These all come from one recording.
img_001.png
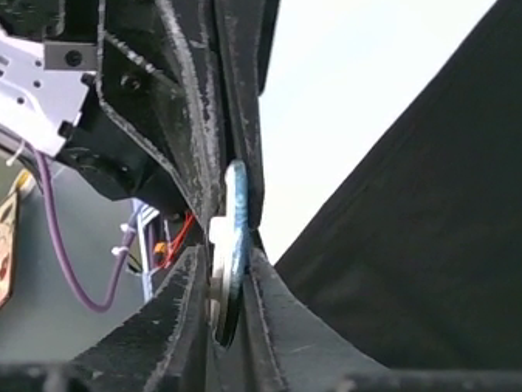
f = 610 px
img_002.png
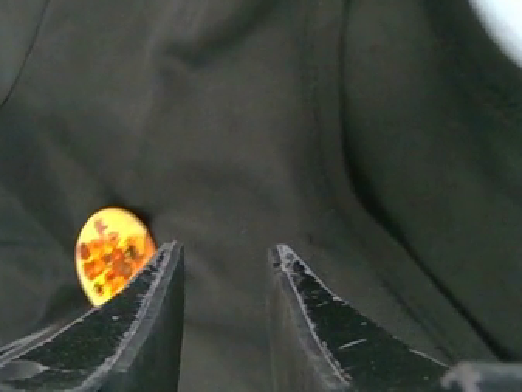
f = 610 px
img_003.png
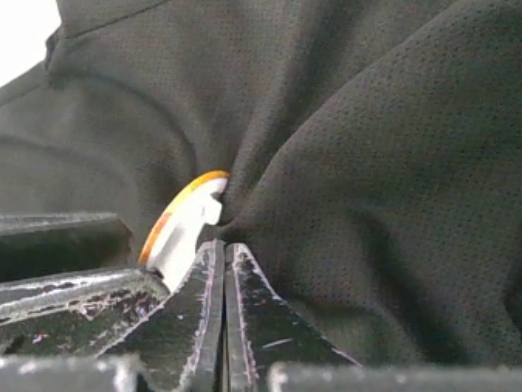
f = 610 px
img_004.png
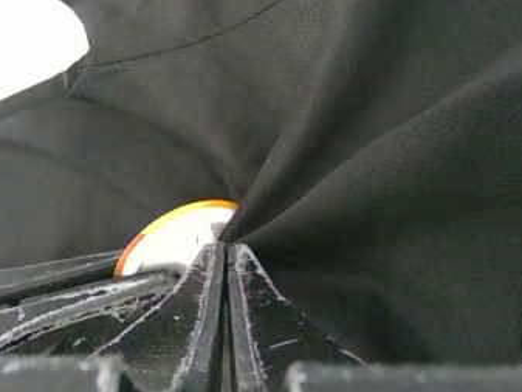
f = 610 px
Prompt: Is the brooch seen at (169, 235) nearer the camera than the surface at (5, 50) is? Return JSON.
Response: {"answer": true}

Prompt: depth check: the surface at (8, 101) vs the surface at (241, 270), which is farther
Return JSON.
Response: {"answer": "surface at (8, 101)"}

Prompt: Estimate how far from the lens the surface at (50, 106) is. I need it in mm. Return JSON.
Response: {"answer_mm": 219}

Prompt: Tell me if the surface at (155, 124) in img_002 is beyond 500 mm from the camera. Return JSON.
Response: {"answer": false}

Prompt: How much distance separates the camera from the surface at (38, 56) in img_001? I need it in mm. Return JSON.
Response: {"answer_mm": 455}

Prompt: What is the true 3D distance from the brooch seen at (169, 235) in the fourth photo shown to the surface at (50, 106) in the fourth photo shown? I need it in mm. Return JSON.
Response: {"answer_mm": 105}

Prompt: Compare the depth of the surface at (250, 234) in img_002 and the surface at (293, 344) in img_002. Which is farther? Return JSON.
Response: {"answer": "surface at (250, 234) in img_002"}

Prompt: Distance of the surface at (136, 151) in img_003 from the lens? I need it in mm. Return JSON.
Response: {"answer_mm": 200}

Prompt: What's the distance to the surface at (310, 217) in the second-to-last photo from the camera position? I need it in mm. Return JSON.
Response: {"answer_mm": 154}

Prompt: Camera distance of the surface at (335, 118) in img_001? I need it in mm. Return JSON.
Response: {"answer_mm": 503}

